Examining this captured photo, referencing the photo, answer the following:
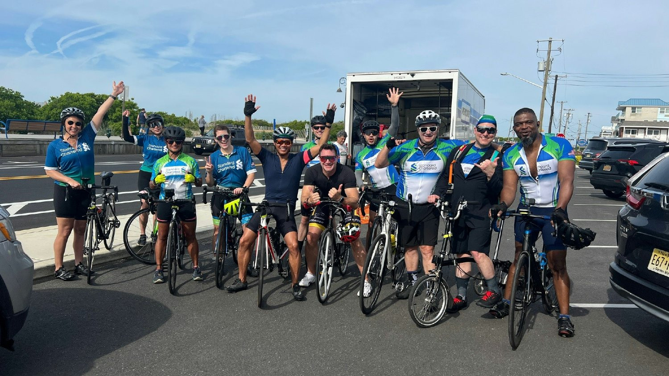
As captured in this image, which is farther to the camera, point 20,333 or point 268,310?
point 268,310

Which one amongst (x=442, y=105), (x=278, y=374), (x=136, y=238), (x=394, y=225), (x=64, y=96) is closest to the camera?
(x=278, y=374)

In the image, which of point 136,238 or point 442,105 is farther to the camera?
point 442,105

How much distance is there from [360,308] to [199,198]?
879 centimetres

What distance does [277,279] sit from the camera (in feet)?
20.8

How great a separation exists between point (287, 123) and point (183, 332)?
61.9 meters

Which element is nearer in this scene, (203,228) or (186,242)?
(186,242)

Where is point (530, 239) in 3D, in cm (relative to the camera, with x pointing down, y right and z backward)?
(47, 179, -457)

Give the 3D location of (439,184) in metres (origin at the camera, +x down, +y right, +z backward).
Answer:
(-0.04, 1.17, -5.62)

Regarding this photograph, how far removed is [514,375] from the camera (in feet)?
12.4

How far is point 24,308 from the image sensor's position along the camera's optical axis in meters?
3.62

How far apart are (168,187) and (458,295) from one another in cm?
362

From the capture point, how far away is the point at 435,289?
4770mm

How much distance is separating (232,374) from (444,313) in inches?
87.6

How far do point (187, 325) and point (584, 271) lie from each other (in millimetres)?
5270

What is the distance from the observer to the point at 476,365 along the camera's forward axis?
3941 millimetres

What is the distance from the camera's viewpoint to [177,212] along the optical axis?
5.97m

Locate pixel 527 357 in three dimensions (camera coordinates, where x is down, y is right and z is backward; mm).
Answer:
(1388, 1577, -4105)

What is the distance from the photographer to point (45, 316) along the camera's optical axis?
476cm

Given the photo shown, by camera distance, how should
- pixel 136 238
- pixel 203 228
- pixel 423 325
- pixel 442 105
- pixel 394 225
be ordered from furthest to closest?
1. pixel 442 105
2. pixel 203 228
3. pixel 136 238
4. pixel 394 225
5. pixel 423 325

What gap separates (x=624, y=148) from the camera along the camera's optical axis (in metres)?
15.9

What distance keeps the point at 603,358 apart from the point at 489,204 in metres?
1.74

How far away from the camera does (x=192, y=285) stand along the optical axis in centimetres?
595
